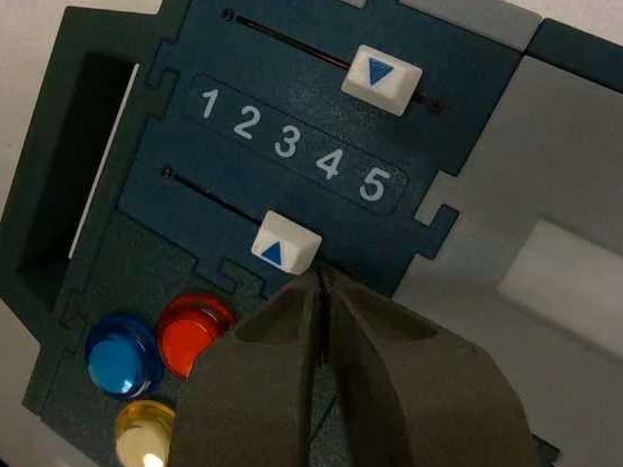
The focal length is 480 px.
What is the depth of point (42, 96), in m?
0.178
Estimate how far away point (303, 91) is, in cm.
14.7
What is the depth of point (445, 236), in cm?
13.9
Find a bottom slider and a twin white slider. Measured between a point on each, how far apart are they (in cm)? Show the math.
Bottom slider: at (285, 244), depth ≈ 14.1 cm
Twin white slider: at (380, 80), depth ≈ 12.5 cm
Gap in the image plane ≈ 5.1 cm
Depth gap = 14.1 - 12.5 = 1.6 cm
Straight-line distance = √(gap in the image plane² + depth gap²) = √(5.1² + 1.6²) = 5.3 cm
